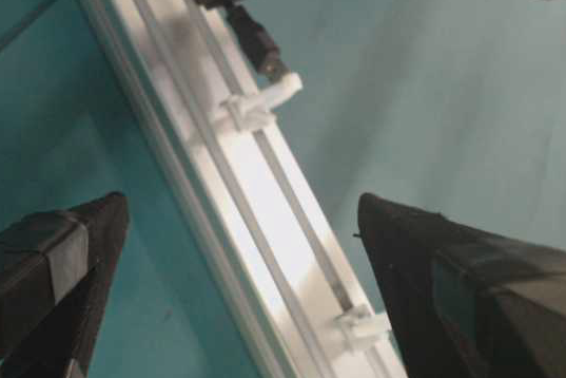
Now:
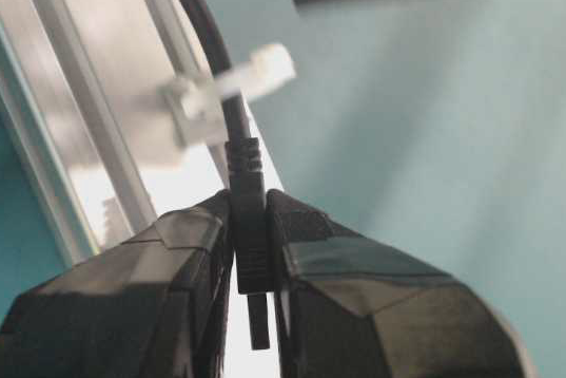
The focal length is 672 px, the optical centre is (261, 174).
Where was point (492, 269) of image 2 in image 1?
hidden
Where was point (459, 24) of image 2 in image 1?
[392, 87]
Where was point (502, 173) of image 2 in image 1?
[430, 176]
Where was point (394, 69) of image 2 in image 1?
[353, 111]
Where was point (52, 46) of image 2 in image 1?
[172, 82]
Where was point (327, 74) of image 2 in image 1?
[312, 112]
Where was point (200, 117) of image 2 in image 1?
[248, 116]
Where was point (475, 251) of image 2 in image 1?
hidden
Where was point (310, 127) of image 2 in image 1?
[305, 140]
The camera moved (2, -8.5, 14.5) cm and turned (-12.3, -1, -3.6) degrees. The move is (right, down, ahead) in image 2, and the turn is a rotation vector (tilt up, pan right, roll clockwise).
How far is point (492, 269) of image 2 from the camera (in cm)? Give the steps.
Match in image 1: hidden, so can't triangulate
Estimated depth ≈ 27.0 cm
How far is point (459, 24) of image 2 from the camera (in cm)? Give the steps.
Match in image 1: (392, 87)
Lens distortion: small
Corrected for the turn = (392, 87) rotated by (12.3, 1, 3.6) degrees = (422, -57)
Shift in y = -57 - 24 = -81 px
Pixels from centre = -57 - 174 = -231 px
Depth = (focal length × move down - pixels from centre × move ahead) / shift = (672 × (-8.5) - (-231) × 14.5) / (-81) = (-5712 - (-3349.5)) / (-81) = -2362.5 / (-81) = 29.2 cm
